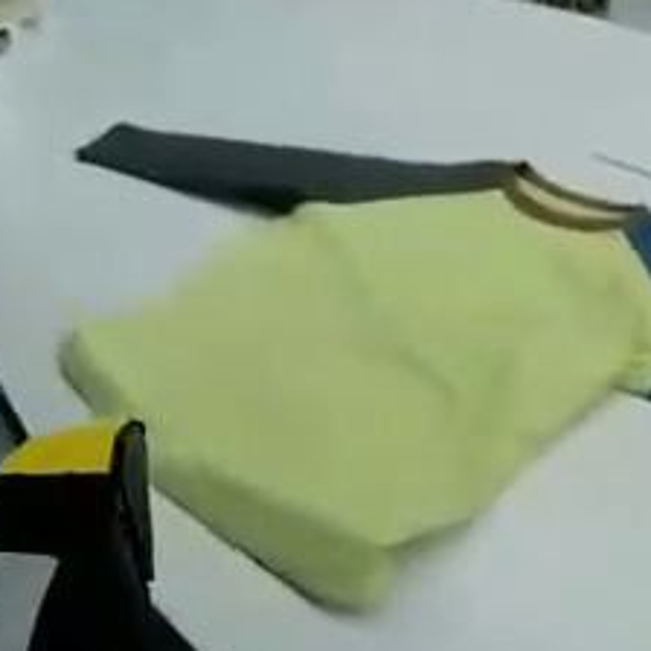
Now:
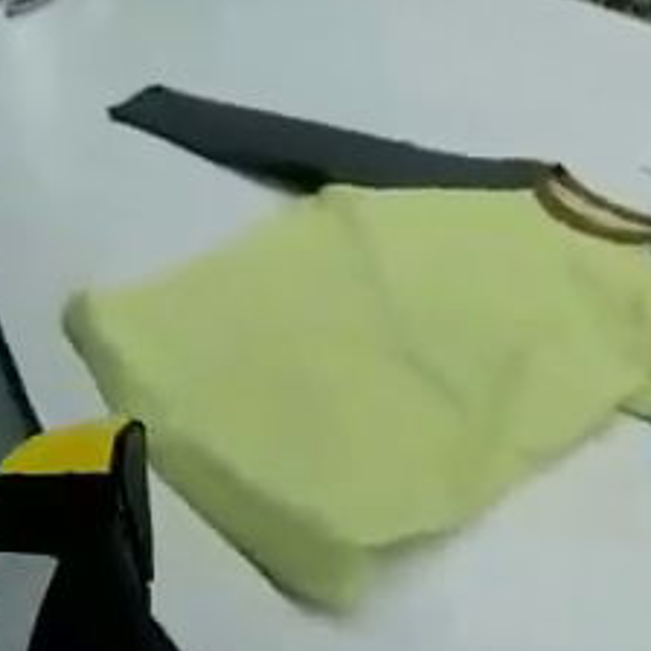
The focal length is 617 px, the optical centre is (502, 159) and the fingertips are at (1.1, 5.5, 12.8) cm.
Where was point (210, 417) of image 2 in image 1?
[211, 436]
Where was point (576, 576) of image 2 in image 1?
[589, 552]
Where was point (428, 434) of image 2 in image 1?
[428, 431]
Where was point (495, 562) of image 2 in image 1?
[508, 547]
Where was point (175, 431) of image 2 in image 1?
[178, 455]
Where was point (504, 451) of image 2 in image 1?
[505, 440]
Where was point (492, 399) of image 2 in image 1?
[488, 392]
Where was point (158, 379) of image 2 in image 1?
[154, 403]
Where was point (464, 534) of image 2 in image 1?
[476, 525]
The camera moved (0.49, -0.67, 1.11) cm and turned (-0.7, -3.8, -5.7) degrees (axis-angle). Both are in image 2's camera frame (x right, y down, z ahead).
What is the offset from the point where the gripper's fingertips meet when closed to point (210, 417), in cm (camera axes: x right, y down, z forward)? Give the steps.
In image 1: (211, 436)
Lens distortion: too large to triangulate
Depth ≈ 28.2 cm
Right of the camera ≈ -15.5 cm
Down from the camera ≈ 13.8 cm
From the fingertips = (right, down, depth) - fingertips = (-15.5, 13.8, 28.2) - (1.1, 5.5, 12.8) = (-16.6, 8.3, 15.4) cm
Would closing now pinch that exact spot? no
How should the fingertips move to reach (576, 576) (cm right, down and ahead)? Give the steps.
In image 1: (589, 552)
Lens distortion: too large to triangulate
Depth ≈ 24.2 cm
Right of the camera ≈ 3.5 cm
Down from the camera ≈ 19.8 cm
From the fingertips = (right, down, depth) - fingertips = (3.5, 19.8, 24.2) - (1.1, 5.5, 12.8) = (2.4, 14.3, 11.4) cm
Would closing now pinch that exact spot? no
